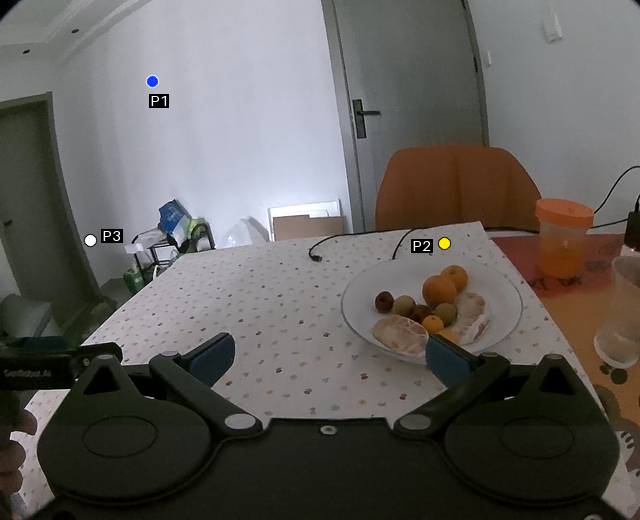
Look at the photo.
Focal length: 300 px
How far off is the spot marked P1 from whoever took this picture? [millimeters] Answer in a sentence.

The distance from the camera to the spot marked P1 is 1535 mm.

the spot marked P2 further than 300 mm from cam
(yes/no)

Yes.

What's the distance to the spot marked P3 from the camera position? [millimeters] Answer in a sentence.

In camera coordinates, the spot marked P3 has a depth of 2131 mm.

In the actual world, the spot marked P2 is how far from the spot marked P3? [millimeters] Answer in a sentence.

As the crow flies, the spot marked P2 to the spot marked P3 is 2952 mm.

